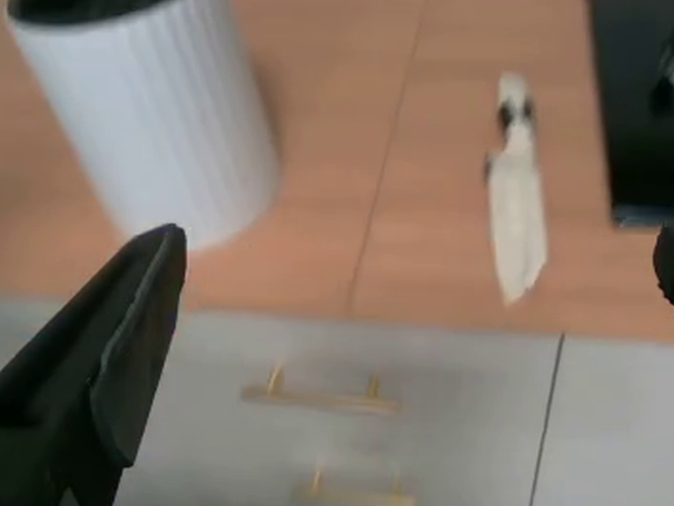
What's the actual width across the knife?
Answer: Around 4.3 cm, I'd say.
Roughly how far is the holder from the knife in the actual scene?
Answer: That's roughly 28.3 cm.
Which one is closer to the lens, the holder or the knife, in this image?
Answer: The holder is the nearer one.
